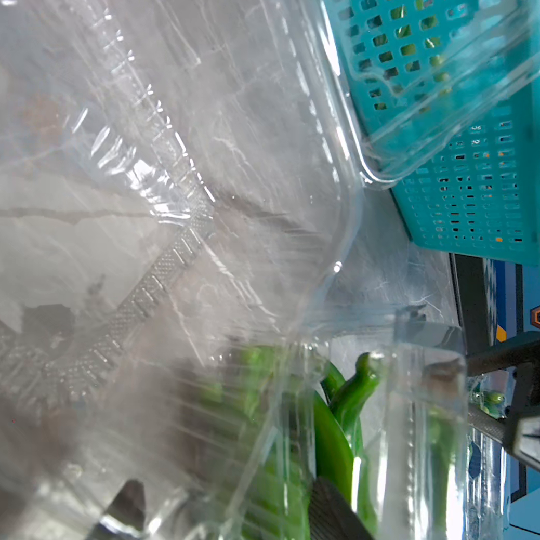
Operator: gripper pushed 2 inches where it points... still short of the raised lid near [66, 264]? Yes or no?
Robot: no
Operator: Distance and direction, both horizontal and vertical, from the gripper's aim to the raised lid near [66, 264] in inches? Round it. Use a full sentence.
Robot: You point straight at the raised lid near [66, 264] after moving 2 inches left and 2 inches up.
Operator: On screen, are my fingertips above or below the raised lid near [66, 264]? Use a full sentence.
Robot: The fingertips appear below the raised lid near [66, 264] in the image.
